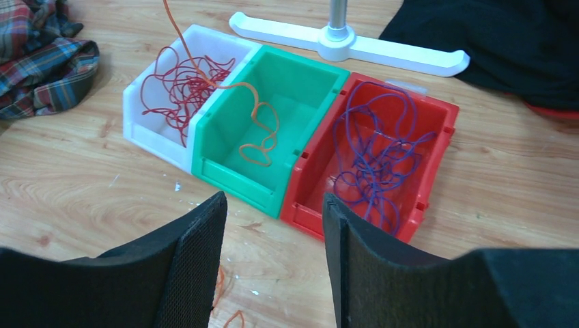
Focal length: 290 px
farther object (the spot at pixel (442, 132) | the spot at pixel (524, 173)) = spot at pixel (524, 173)
closer to camera (the spot at pixel (315, 257) vs the spot at pixel (332, 153)) = spot at pixel (315, 257)
lens-to-spot at pixel (153, 83) distance (centimetres) = 38.5
